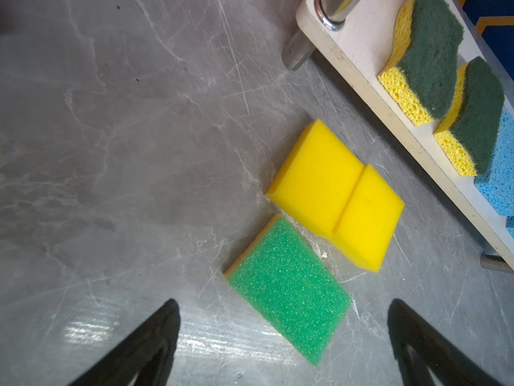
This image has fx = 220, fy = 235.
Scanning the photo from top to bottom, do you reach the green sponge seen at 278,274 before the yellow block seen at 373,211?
no
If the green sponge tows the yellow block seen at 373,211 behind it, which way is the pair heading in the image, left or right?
left
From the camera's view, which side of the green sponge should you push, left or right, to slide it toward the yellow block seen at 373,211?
left
